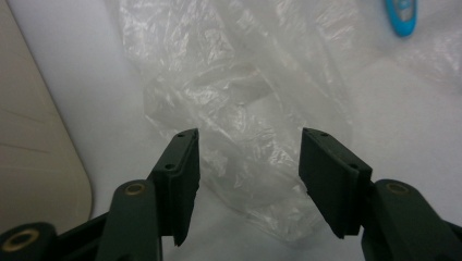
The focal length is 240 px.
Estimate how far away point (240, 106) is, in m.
0.135
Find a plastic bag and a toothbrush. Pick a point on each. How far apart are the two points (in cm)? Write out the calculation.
Plastic bag: pixel (231, 58), depth ≈ 14.0 cm
Toothbrush: pixel (404, 22), depth ≈ 13.4 cm
Difference in the image plane ≈ 10.1 cm
Depth difference = 14.0 - 13.4 = 0.6 cm
Straight-line distance = sqrt(difference in the image plane^2 + depth difference^2) = sqrt(10.1^2 + 0.6^2) = 10.1 cm
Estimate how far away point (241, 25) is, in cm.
14.2
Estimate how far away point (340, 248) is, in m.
0.118
